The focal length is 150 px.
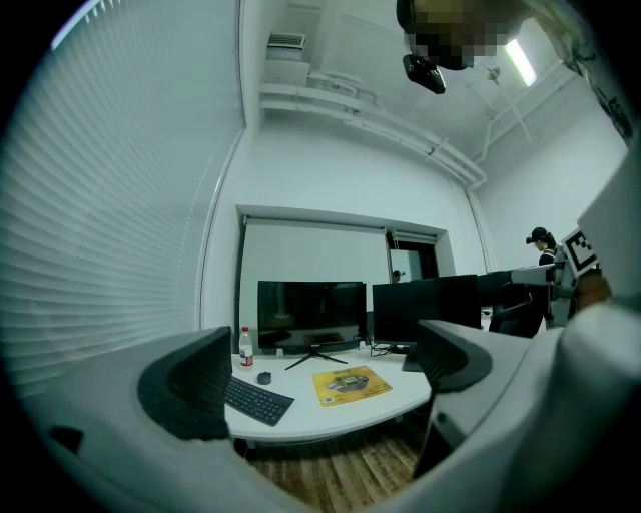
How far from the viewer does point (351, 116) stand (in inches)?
45.53

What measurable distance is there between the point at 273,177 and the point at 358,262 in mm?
990

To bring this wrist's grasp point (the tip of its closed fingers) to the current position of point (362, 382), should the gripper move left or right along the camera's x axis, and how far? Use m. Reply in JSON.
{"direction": "right", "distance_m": 0.155}

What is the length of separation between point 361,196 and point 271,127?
121.7 cm

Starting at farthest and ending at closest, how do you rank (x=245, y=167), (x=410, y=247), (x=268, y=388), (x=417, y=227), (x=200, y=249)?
(x=410, y=247), (x=417, y=227), (x=245, y=167), (x=200, y=249), (x=268, y=388)

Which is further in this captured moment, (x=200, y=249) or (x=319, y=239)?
(x=319, y=239)

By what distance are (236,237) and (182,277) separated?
2.075 ft

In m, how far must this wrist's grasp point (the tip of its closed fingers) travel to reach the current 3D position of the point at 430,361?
0.08

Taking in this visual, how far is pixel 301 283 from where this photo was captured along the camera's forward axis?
2.600 feet

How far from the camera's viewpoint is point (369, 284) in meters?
1.25

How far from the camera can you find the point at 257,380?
50.2 centimetres

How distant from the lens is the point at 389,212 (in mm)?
1293

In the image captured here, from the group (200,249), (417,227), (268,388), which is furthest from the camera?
(417,227)

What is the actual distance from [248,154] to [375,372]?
1.75 meters

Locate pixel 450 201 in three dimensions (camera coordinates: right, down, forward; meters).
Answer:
(1.758, -0.744, 1.676)

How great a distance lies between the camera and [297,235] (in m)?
1.20

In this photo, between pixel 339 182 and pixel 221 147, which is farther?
pixel 339 182

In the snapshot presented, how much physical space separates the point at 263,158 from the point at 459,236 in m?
2.35

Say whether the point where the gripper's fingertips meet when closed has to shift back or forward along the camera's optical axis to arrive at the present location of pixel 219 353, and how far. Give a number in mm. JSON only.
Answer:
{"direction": "back", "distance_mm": 29}

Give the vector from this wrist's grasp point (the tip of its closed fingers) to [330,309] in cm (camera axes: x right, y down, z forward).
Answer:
(2.8, 24.2, 69.2)

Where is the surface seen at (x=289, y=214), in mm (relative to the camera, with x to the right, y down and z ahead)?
(-266, -322, 1164)

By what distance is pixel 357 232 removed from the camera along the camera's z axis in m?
1.33

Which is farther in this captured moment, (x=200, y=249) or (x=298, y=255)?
(x=298, y=255)

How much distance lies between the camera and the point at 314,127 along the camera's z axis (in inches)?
55.68

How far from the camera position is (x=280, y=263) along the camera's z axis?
43.96 inches

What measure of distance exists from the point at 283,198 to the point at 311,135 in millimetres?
903

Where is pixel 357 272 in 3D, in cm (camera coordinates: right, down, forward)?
(28.1, 14.0, 124.5)
